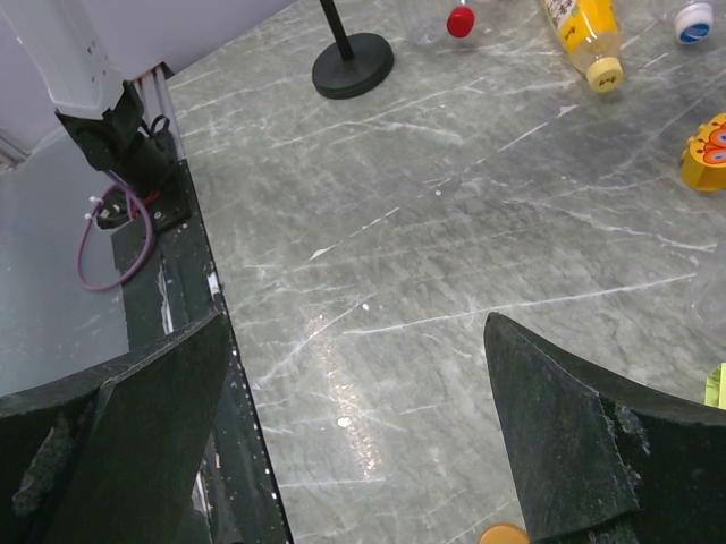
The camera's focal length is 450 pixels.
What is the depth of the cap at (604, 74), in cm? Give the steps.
Real size: about 3.2 cm
Opposite edges: (598, 60), (612, 89)
Apparent size = sqrt((612 - 598)^2 + (89 - 60)^2) = 32 px
Depth = focal length * real size / apparent size = 450 * 3.2 / 32 = 45.0 cm
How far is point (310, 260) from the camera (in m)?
0.474
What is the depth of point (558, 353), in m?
0.106
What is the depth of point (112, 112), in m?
0.491
